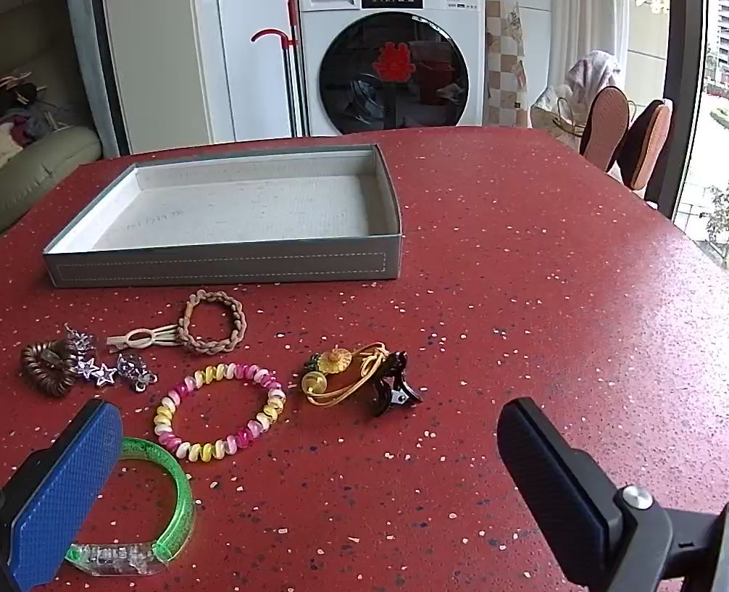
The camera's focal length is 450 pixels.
> quick check: point (181, 200) or point (224, 346) closer to cam?
A: point (224, 346) B: point (181, 200)
A
> Of point (681, 333) and point (348, 532), which has the smaller depth?
A: point (681, 333) B: point (348, 532)
B
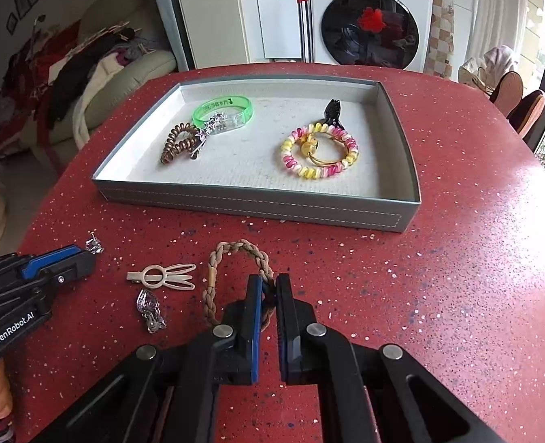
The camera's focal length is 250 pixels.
> quick check: point (171, 159) or point (302, 82) closer to cam?
A: point (171, 159) B: point (302, 82)
A
> Of point (420, 243) and point (131, 196), which has the smaller depth?
A: point (131, 196) B: point (420, 243)
B
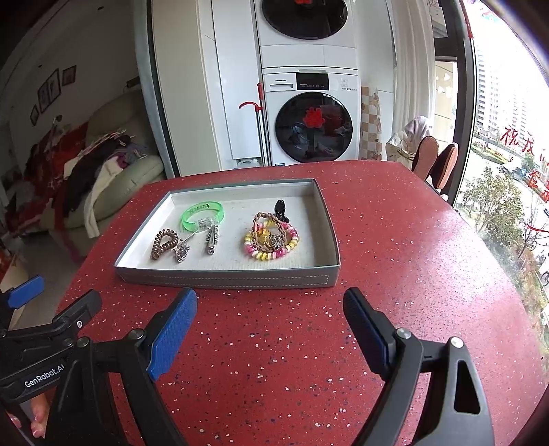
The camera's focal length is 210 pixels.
> quick check: point (416, 231) or point (177, 212) closer to cam?
A: point (416, 231) B: point (177, 212)
A
> Of point (172, 313) and point (103, 134), which has the smaller depth?
A: point (103, 134) B: point (172, 313)
B
